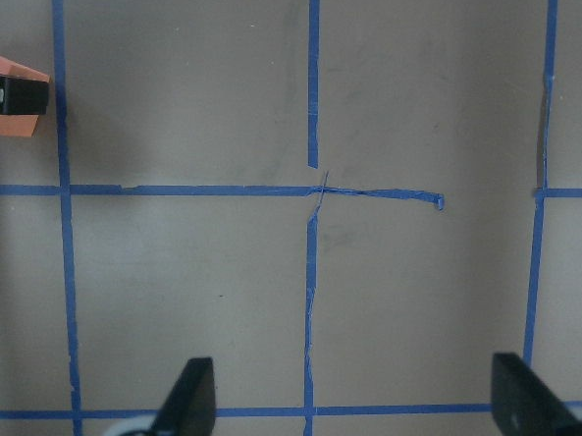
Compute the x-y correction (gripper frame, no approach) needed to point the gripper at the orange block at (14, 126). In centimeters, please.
Left: 28.6 cm / up: 10.0 cm.
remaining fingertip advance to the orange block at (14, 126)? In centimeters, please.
25.6 cm.
